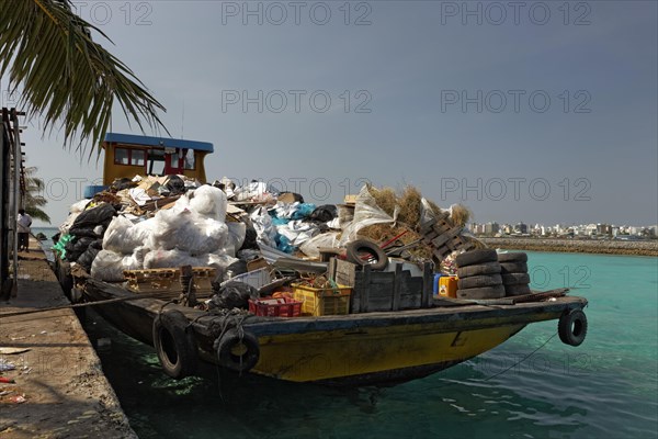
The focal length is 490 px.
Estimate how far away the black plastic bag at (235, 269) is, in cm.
618.8
